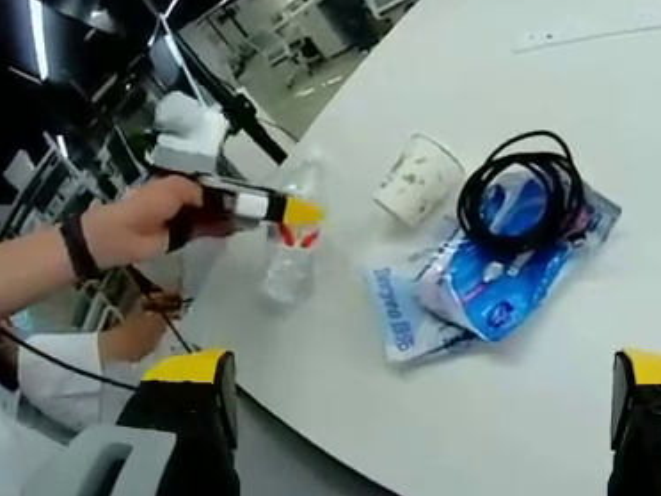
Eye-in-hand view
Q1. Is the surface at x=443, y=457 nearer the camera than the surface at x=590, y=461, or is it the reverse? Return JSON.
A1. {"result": "surface at x=590, y=461"}

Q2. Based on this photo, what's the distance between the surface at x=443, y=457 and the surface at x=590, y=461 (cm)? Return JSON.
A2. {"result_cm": 10.1}

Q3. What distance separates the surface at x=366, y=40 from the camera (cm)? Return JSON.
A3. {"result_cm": 356.6}

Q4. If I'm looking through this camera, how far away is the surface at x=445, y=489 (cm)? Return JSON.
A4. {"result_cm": 21.2}

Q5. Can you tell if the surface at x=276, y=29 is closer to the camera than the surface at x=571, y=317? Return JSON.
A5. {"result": false}

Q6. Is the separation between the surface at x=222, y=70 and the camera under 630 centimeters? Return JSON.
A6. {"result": true}

